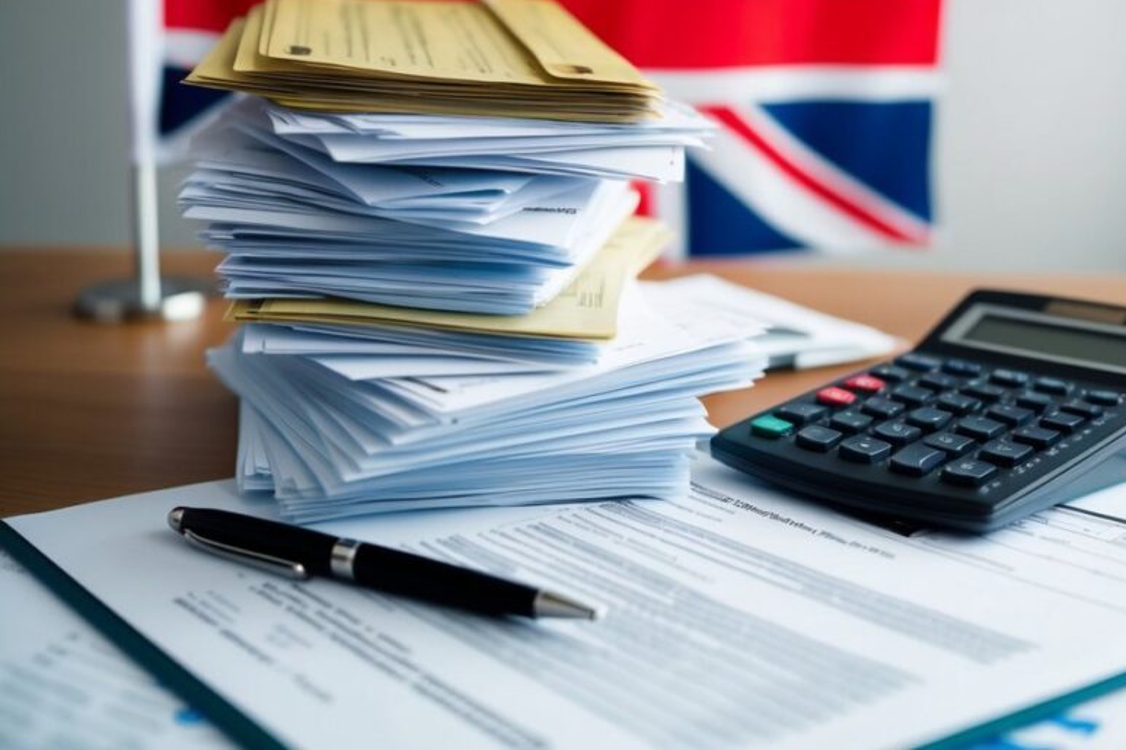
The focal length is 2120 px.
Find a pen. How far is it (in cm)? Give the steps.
Location: (363, 565)
Edge pixels: (166, 517), (593, 616)
Span in pixels = sqrt((593 - 166)**2 + (616 - 517)**2) = 438 px
True span ~ 12.6 cm
Depth = focal length * true span / span in pixels = 2120 * 12.6 / 438 = 61.0 cm
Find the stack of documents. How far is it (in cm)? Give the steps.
Location: (449, 259)
Edge pixels: (261, 5), (624, 492)
Span in pixels = sqrt((624 - 261)**2 + (492 - 5)**2) = 607 px
True span ~ 19.8 cm
Depth = focal length * true span / span in pixels = 2120 * 19.8 / 607 = 69.2 cm
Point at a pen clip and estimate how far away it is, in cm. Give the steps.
Location: (248, 557)
Edge pixels: (182, 536), (309, 575)
Span in pixels = sqrt((309 - 182)**2 + (575 - 536)**2) = 133 px
True span ~ 3.9 cm
Depth = focal length * true span / span in pixels = 2120 * 3.9 / 133 = 62.2 cm
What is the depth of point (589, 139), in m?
0.71
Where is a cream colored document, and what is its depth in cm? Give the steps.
Location: (428, 58)
Edge pixels: (219, 45), (657, 86)
Span in pixels = sqrt((657 - 219)**2 + (86 - 45)**2) = 440 px
True span ~ 15.1 cm
Depth = focal length * true span / span in pixels = 2120 * 15.1 / 440 = 72.8 cm
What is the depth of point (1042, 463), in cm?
67.7
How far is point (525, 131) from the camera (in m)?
0.69
